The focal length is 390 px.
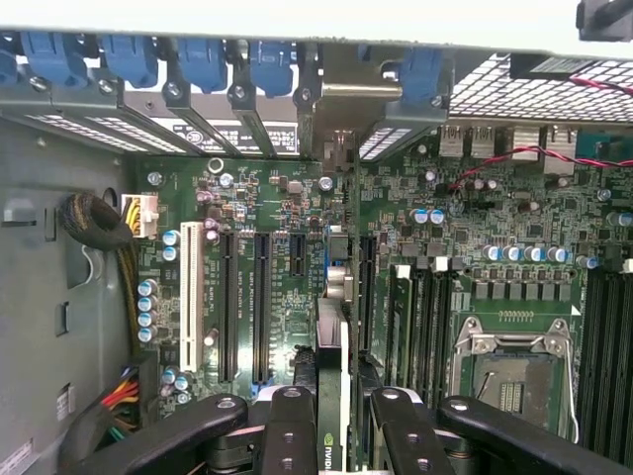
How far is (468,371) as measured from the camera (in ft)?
0.79

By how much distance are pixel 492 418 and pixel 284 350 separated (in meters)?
0.16

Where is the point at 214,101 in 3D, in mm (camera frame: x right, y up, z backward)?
(-32, 44, -122)

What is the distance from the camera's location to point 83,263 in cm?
18.7

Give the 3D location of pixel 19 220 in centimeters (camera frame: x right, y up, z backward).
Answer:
(-11.1, 0.8, -14.5)

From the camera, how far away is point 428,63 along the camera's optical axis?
0.348 feet

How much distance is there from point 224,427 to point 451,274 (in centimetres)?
17.0

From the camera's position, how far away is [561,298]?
23.7 cm

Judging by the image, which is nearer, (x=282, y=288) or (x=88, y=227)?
(x=88, y=227)

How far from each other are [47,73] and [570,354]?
0.29 metres

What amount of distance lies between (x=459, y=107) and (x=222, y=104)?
114mm

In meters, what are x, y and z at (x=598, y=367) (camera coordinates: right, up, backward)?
(0.179, -0.079, -0.243)

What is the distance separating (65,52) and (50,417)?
0.15 metres

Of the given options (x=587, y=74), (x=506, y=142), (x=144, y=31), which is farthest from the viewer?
(x=506, y=142)

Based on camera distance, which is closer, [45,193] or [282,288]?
[45,193]

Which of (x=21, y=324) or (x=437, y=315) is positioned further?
(x=437, y=315)

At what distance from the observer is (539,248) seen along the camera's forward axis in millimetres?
231

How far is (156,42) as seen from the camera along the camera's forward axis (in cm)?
11.1

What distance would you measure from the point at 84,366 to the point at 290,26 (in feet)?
0.62

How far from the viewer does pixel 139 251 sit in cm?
22.9

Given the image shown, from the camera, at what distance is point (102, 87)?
4.58 inches

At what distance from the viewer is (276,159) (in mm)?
229

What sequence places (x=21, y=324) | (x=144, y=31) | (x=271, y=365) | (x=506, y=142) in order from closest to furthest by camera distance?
(x=144, y=31) < (x=21, y=324) < (x=506, y=142) < (x=271, y=365)
